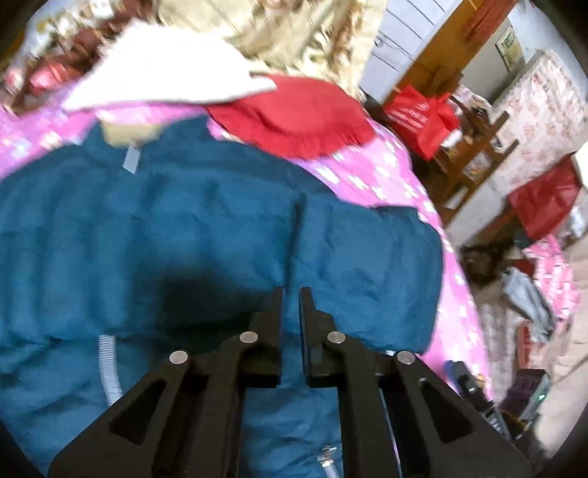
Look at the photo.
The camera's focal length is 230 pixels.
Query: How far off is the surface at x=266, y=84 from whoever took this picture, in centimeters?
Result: approx. 35.1 cm
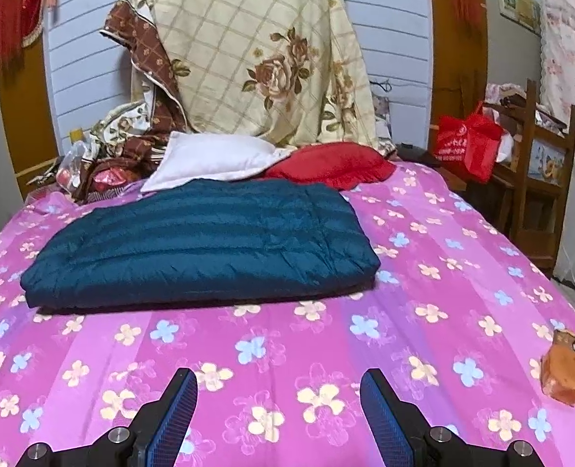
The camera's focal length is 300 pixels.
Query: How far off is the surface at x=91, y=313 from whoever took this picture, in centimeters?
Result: approx. 37.1 cm
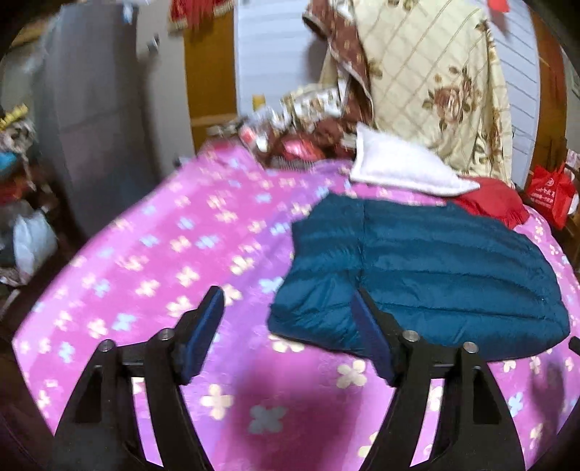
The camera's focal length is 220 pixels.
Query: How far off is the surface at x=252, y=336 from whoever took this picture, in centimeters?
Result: approx. 25.6 cm
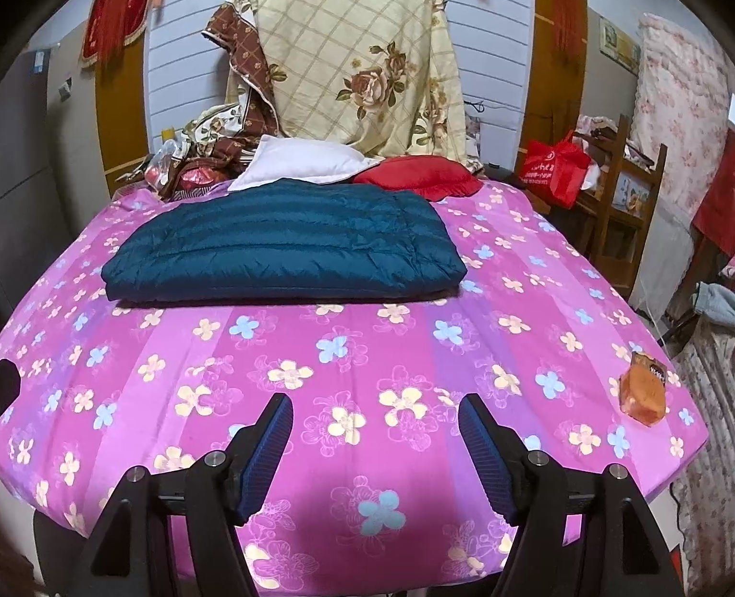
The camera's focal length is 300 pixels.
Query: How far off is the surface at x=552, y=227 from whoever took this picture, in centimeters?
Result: approx. 67.4 cm
